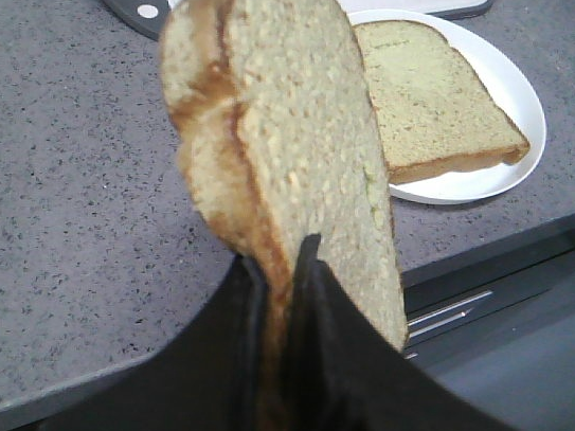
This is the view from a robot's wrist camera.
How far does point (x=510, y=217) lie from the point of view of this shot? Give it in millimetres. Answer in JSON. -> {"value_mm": 348}
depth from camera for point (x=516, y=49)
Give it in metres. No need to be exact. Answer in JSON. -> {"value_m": 0.44}
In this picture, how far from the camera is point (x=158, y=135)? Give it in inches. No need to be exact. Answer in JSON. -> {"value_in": 13}
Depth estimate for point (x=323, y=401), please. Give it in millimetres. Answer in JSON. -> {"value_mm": 76}
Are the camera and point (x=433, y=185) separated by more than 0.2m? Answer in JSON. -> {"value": true}
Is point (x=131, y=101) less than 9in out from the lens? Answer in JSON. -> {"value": false}
